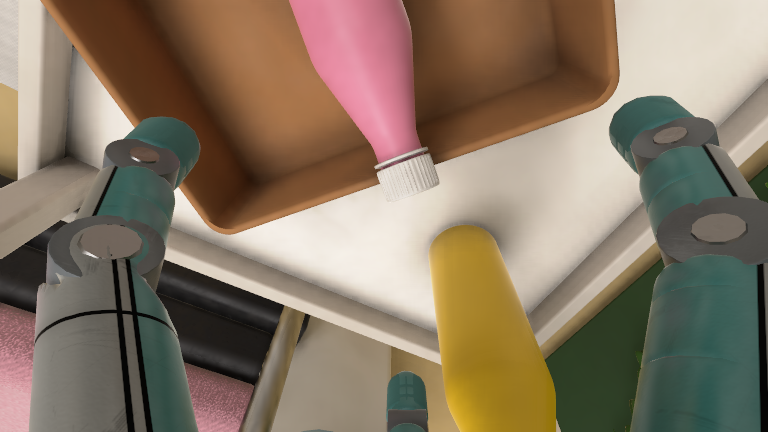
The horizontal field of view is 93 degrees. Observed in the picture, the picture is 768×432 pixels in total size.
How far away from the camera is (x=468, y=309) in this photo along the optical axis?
243mm

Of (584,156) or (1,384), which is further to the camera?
(1,384)

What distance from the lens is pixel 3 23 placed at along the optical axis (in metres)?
0.941

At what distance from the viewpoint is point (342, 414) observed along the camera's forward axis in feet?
3.706

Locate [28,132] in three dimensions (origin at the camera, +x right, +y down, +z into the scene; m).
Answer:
(-0.261, -0.061, 0.270)

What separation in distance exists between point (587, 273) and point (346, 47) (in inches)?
11.42

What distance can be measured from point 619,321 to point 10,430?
1736 millimetres

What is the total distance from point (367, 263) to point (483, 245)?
114 mm

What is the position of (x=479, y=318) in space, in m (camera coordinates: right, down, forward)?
(0.060, 0.065, 0.233)

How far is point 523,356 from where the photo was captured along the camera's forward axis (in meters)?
0.208

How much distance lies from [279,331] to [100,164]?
592mm

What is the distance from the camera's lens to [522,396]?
0.630 ft

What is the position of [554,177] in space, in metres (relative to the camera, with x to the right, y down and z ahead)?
(0.142, -0.032, 0.306)

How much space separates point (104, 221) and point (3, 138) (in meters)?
1.518

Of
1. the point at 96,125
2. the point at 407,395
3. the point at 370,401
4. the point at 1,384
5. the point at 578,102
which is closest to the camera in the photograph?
the point at 407,395

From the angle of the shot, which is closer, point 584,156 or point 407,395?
point 407,395

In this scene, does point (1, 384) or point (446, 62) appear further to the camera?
point (1, 384)

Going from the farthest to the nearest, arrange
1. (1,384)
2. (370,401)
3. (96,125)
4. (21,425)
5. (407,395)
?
(370,401) > (21,425) > (1,384) > (96,125) > (407,395)

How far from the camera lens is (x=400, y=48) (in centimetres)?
18.1

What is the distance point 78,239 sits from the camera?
0.066 m

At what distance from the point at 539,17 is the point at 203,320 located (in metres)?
1.132

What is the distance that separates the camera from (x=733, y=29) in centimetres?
24.8

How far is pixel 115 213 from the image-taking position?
0.244 ft
